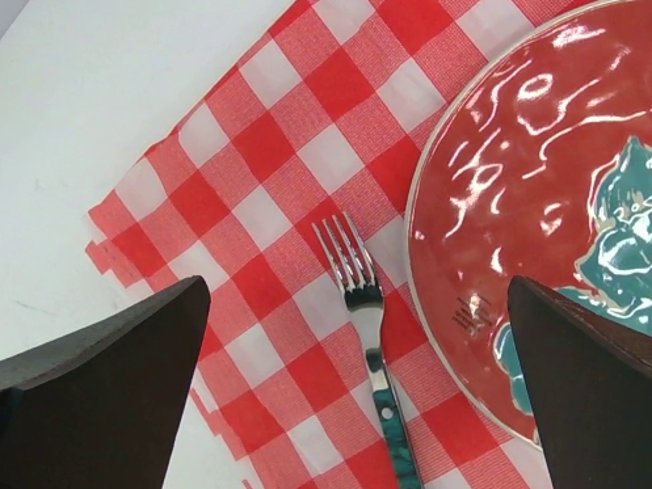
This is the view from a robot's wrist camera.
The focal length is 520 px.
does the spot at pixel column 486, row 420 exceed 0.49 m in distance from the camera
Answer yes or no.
No
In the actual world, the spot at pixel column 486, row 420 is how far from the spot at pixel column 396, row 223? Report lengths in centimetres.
11.3 cm
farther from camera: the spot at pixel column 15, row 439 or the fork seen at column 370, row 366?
The fork seen at column 370, row 366
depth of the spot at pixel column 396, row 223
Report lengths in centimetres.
28.0 cm
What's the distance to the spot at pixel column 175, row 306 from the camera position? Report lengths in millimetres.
128 mm
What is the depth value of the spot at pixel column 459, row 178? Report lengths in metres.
0.252 m
